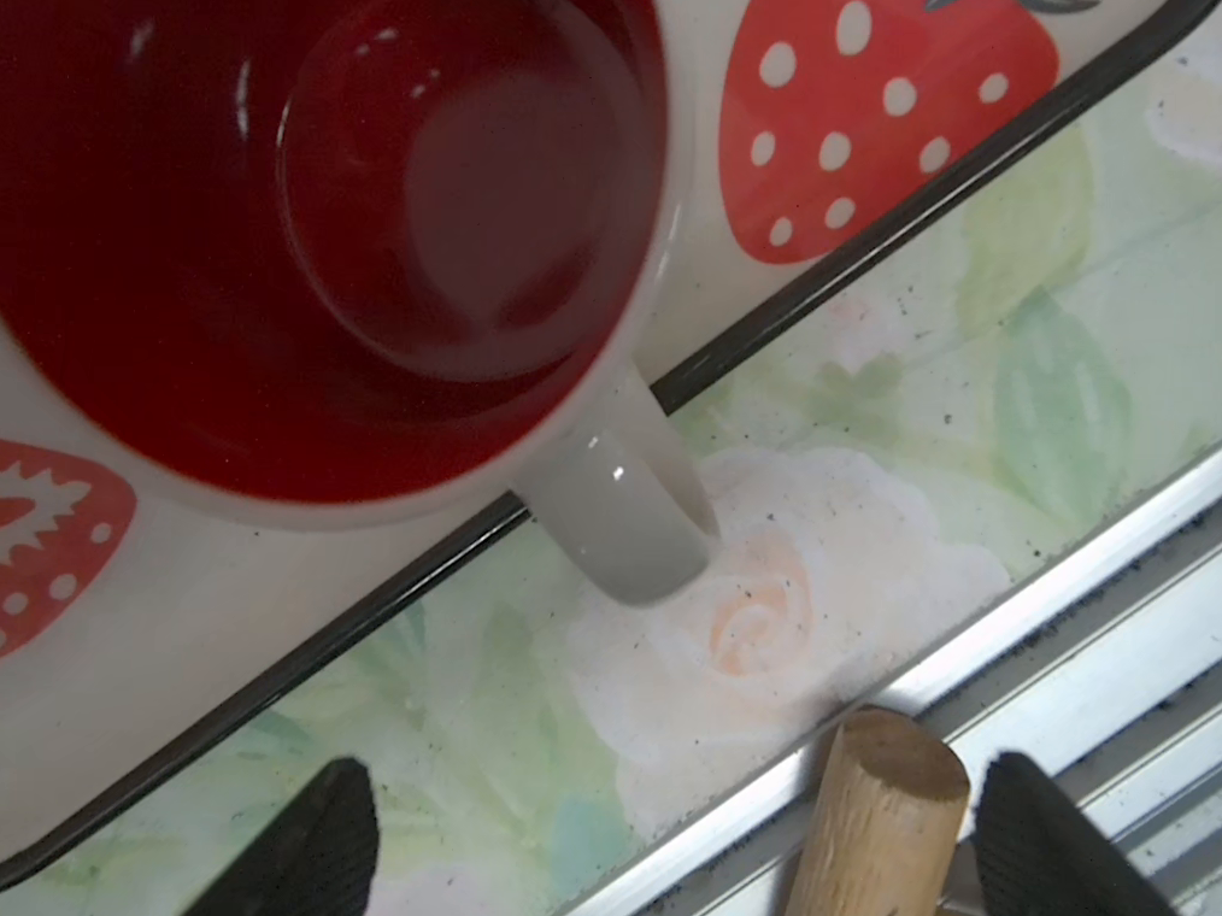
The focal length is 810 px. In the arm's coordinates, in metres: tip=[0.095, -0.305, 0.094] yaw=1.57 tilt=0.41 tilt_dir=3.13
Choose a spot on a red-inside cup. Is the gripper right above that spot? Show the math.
Red-inside cup: pixel (305, 87)
Where the gripper would land: (673, 572)
Offset right in the picture ≈ -0.069 m
Offset up in the picture ≈ 0.094 m
Picture right, in the arm's axes = (cos(yaw), sin(yaw)) = (cos(1.57), sin(1.57)) = (0.001, 1.000)
Picture up, in the arm's axes = (-sin(yaw), cos(yaw)) = (-1.000, 0.001)
Move = offset right × picture right + offset up × picture up = -0.069 × (0.001, 1.000) + 0.094 × (-1.000, 0.001) = (-0.094, -0.069) m
New position = tip + move = (0.095, -0.305) + (-0.094, -0.069) = (0.001, -0.374) m
Distance to move = √((-0.094)² + (-0.069)²) = 0.117 m
Lined up (within 0.02 m)? 0.117 ≥ 0.02, so no
